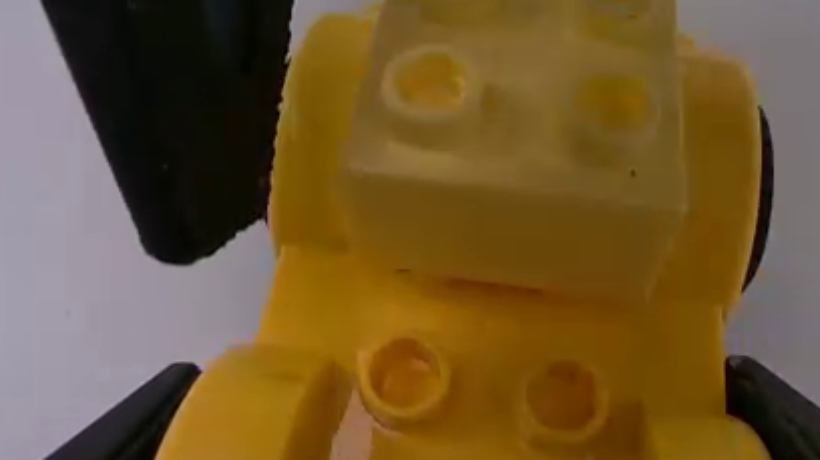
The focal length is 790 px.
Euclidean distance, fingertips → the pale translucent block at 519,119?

Distance is 1.5 in.

